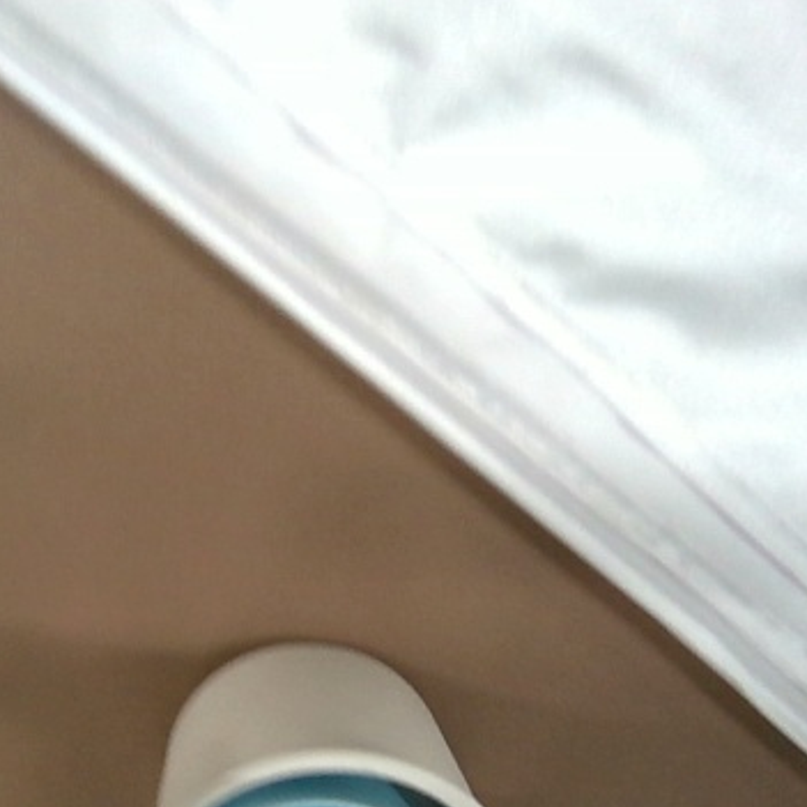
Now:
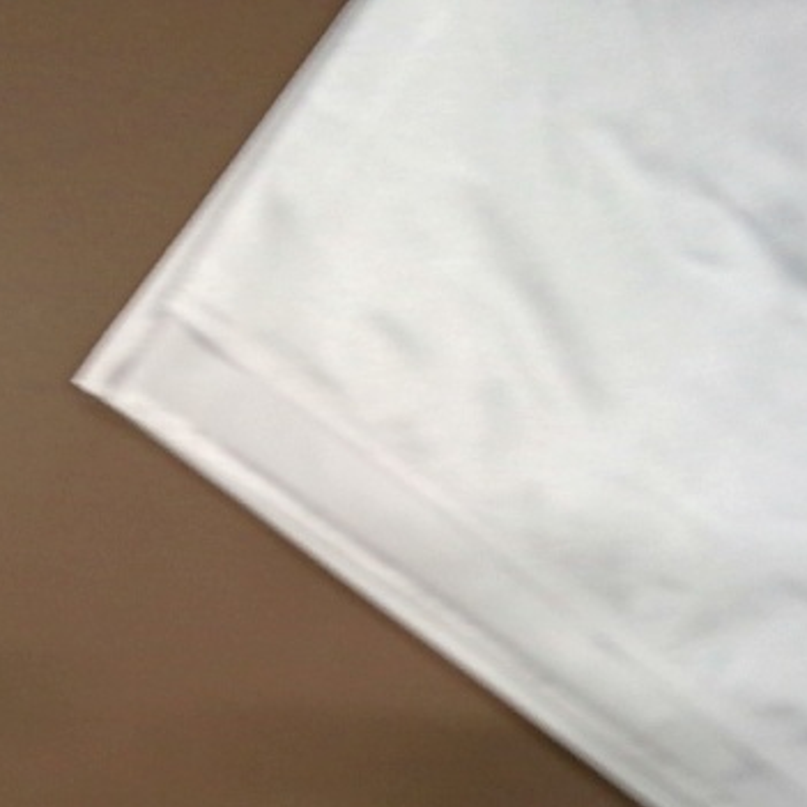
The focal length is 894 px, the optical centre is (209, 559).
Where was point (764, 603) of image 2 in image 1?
[540, 83]
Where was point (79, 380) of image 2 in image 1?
out of view
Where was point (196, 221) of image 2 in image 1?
out of view
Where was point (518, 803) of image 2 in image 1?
[193, 379]
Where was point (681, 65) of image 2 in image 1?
out of view
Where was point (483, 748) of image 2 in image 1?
[144, 296]
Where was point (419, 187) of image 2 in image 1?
out of view
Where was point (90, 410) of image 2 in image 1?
out of view
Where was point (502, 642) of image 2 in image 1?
[160, 128]
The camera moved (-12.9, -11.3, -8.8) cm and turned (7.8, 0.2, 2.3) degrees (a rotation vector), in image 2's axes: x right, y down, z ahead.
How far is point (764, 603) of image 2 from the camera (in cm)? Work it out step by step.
In image 1: (540, 83)
Lens distortion: small
Corrected for the turn = (540, 83) rotated by (-7.8, -0.2, -2.3) degrees = (501, 218)
Parallax in y = 218 - 603 = -385 px
Pixels from centre = 218 - 559 = -341 px
Depth = (focal length · move down - pixels from centre · move ahead) / parallax = (894 · (-11.3) - (-341) · (-8.8)) / (-385) = (-10102.2 - 3000.8) / (-385) = -13103 / (-385) = 34.0 cm
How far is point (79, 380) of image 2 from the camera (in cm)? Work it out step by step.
In image 1: out of view, so can't triangulate
Estimated depth ≈ 33.2 cm
